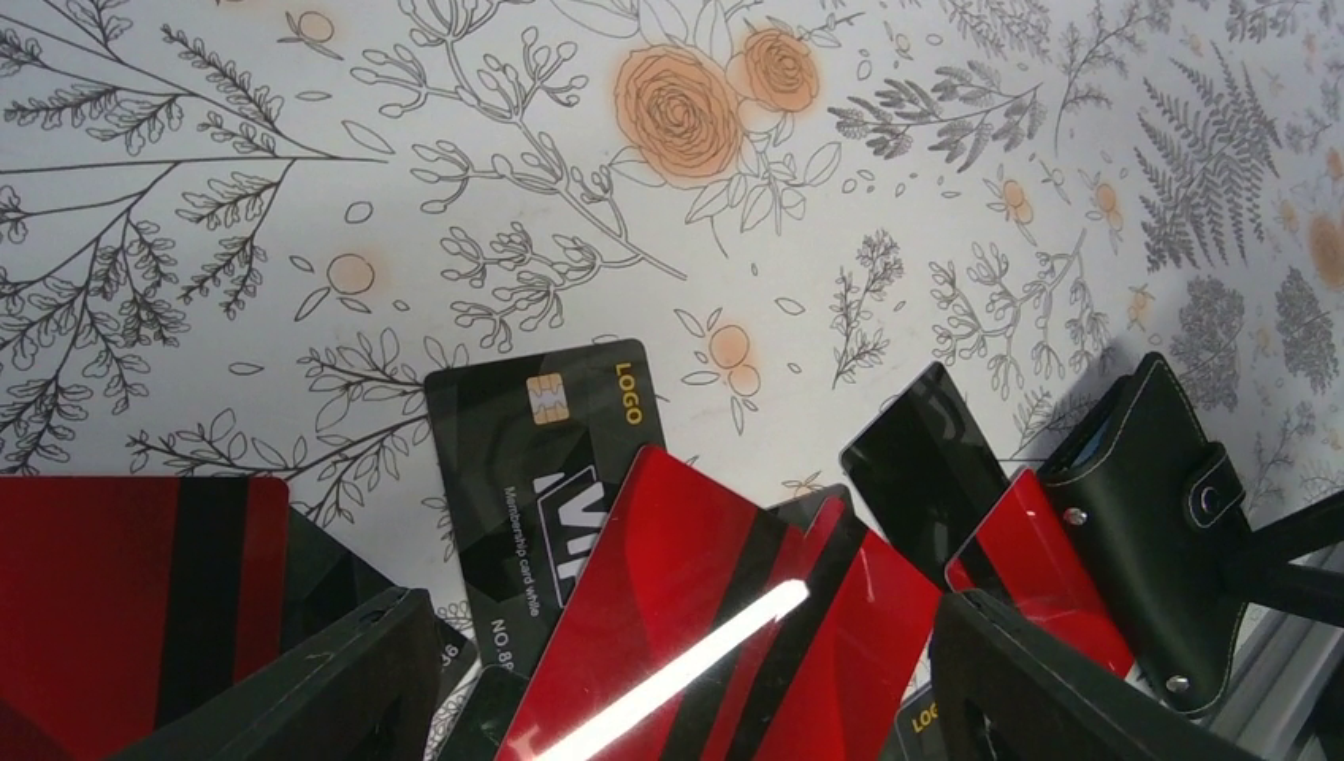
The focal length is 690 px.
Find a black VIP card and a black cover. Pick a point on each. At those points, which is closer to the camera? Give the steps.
Black VIP card: pixel (544, 419), depth ≈ 15.9 cm
Black cover: pixel (1135, 468), depth ≈ 23.4 cm
Compare the depths: 15.9 < 23.4
Closer to the camera: black VIP card
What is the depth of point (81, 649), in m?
0.117
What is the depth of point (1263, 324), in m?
0.320
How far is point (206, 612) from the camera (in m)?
0.125
